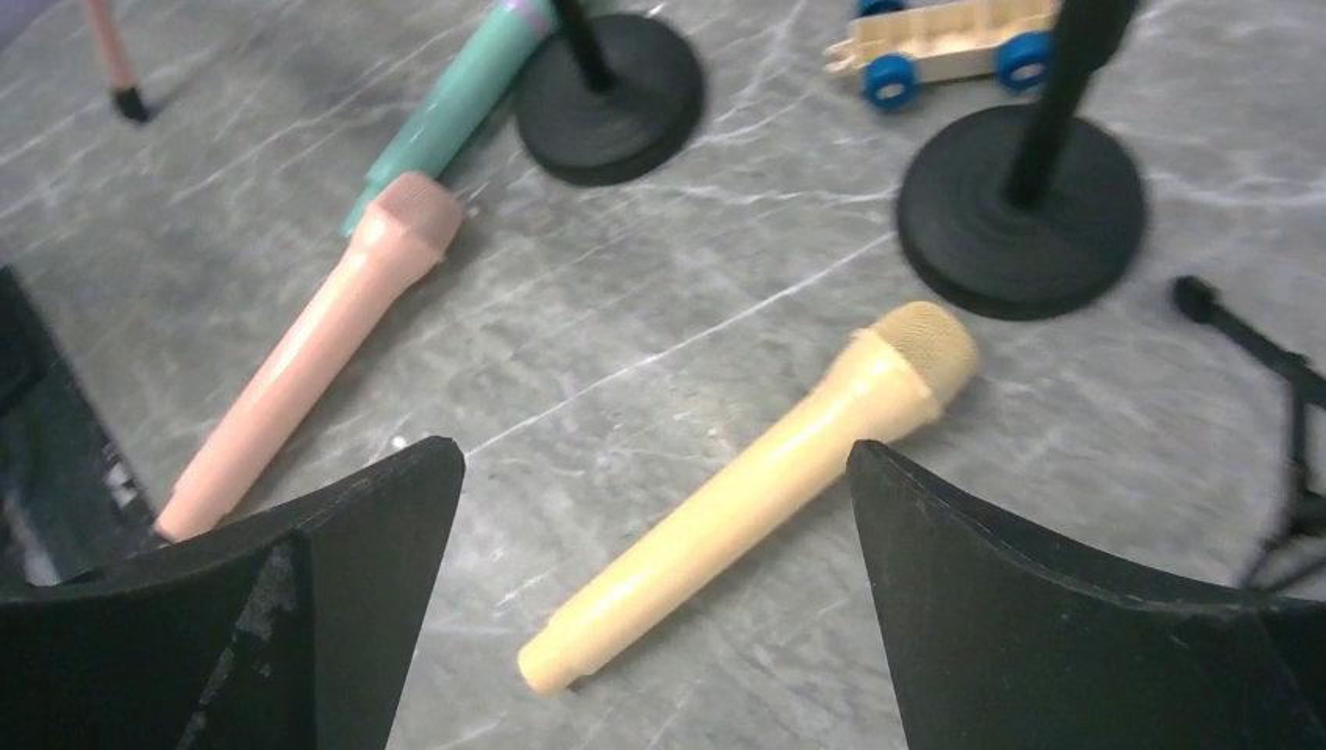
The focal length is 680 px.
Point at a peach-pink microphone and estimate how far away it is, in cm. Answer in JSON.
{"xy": [416, 211], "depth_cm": 36.2}
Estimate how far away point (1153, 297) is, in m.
0.30
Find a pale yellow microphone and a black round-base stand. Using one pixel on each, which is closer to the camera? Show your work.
Pale yellow microphone: pixel (904, 366), depth: about 26.7 cm
Black round-base stand: pixel (610, 89), depth: about 38.6 cm
Compare the depths: 26.7 < 38.6
Closer: pale yellow microphone
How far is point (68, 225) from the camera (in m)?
0.49
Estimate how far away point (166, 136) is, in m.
0.50
